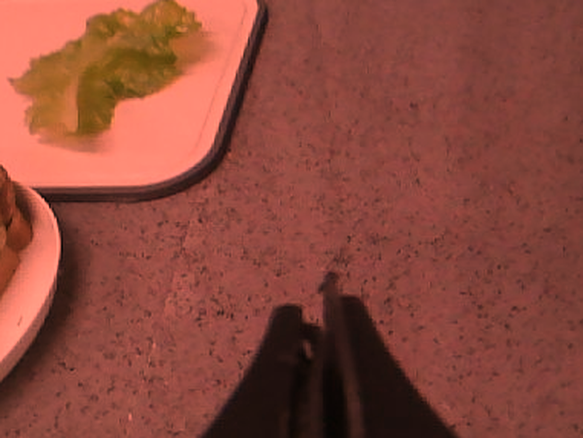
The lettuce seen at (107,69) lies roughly 42.2 centimetres from the fingertips.
